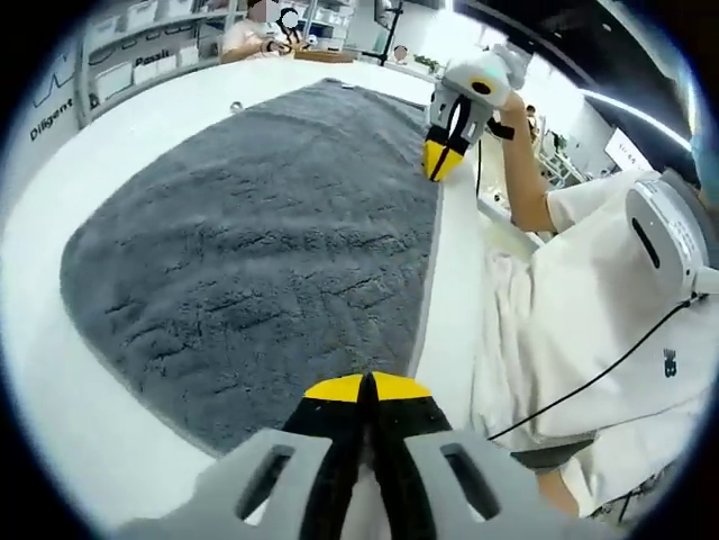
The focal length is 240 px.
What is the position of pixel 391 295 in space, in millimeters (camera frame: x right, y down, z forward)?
(19, 17, 159)

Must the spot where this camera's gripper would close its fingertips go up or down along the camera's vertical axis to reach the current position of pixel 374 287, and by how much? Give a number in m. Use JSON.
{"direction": "up", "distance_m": 0.038}

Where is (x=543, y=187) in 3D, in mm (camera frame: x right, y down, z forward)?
(368, -168, 363)

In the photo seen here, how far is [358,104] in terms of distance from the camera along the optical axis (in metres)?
0.402

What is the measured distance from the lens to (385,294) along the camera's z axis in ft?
0.519

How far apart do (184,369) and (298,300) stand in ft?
0.267

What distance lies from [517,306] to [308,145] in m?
0.331

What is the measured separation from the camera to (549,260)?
28.7 centimetres

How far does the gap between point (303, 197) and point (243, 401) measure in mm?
161

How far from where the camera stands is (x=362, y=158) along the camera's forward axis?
259mm

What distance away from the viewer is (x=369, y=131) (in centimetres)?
31.8

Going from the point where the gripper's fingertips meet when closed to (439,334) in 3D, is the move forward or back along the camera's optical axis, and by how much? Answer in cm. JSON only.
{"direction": "forward", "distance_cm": 3.3}

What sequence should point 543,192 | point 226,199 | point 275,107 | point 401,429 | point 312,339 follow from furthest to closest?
point 543,192, point 275,107, point 226,199, point 312,339, point 401,429

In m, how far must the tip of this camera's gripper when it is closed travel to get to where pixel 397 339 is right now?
0.030

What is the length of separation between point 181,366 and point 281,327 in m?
0.066

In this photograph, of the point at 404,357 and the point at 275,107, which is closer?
the point at 404,357

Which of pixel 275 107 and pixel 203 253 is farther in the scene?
pixel 275 107

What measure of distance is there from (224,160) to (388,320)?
22.7 centimetres

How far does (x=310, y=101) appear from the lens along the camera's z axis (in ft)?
1.185

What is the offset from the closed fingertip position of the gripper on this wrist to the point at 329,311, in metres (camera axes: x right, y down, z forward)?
(-0.018, -0.026, 0.016)

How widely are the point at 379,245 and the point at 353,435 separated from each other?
140 mm

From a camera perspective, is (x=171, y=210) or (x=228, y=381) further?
(x=171, y=210)

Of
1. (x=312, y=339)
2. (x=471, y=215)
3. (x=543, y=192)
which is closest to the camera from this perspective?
(x=312, y=339)

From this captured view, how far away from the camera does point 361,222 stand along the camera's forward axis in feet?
0.630

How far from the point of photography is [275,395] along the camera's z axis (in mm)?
103

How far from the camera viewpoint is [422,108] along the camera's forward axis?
516mm

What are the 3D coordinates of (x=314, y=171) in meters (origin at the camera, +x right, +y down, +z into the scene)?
(-0.050, -0.097, 0.219)
